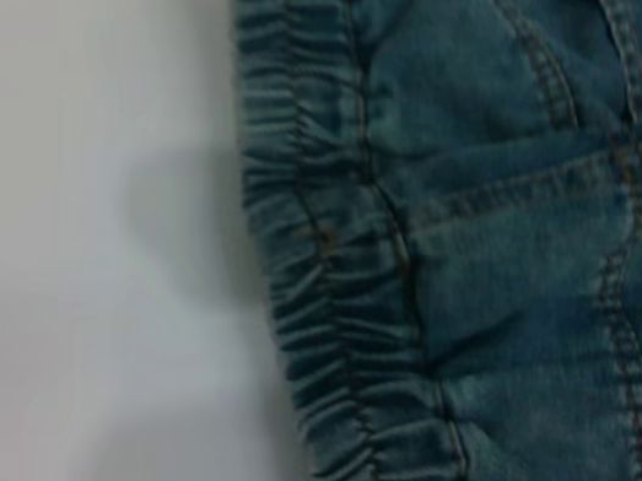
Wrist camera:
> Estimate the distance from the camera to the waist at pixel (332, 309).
The estimated depth of the waist at pixel (332, 309) from the camera is 8.9 inches.
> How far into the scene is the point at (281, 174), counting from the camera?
The point at (281, 174) has a depth from the camera of 9.8 inches.
